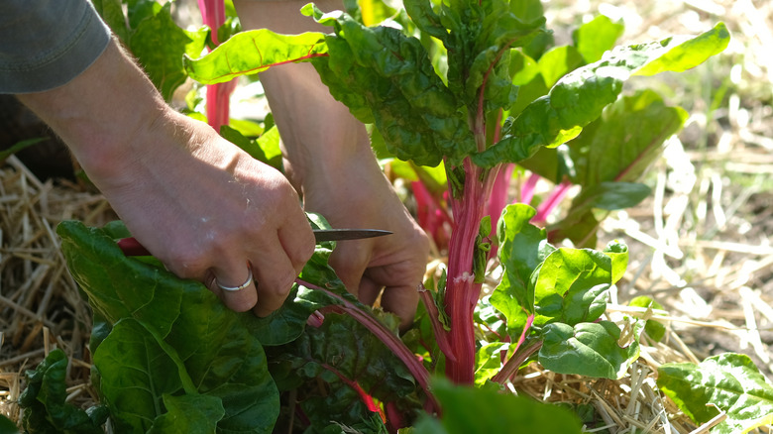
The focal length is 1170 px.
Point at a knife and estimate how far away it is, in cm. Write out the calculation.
Pixel: (318, 235)
Endpoints: (120, 247), (389, 233)
Span in pixels = sqrt((389 - 120)**2 + (247 - 233)**2) = 269 px
Physical span ~ 18.9 cm
Distance = focal length * physical span / span in pixels = 1170 * 18.9 / 269 = 82.2 cm
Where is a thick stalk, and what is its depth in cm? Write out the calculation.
Pixel: (463, 273)
Endpoints: (457, 382), (469, 159)
Span in pixels = sqrt((469 - 457)**2 + (382 - 159)**2) = 223 px
Physical span ~ 15.4 cm
Distance = focal length * physical span / span in pixels = 1170 * 15.4 / 223 = 80.8 cm
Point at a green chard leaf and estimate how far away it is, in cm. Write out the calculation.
Pixel: (594, 94)
Endpoints: (475, 160), (722, 25)
Span in pixels = sqrt((722 - 475)**2 + (160 - 25)**2) = 281 px
Physical span ~ 17.4 cm
Distance = focal length * physical span / span in pixels = 1170 * 17.4 / 281 = 72.4 cm
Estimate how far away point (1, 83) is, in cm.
71.8
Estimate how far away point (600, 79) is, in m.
0.70
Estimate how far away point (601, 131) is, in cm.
115.3
